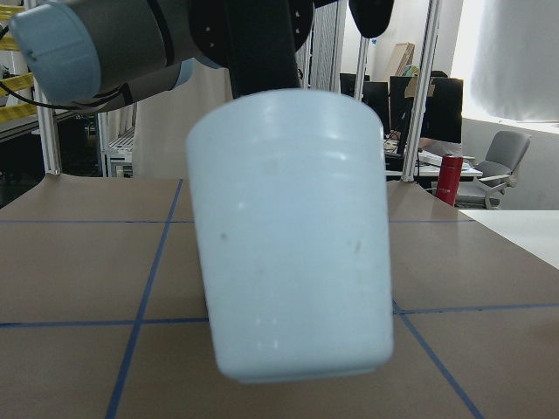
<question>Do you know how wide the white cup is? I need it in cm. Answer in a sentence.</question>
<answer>That'd be about 7.0cm.</answer>
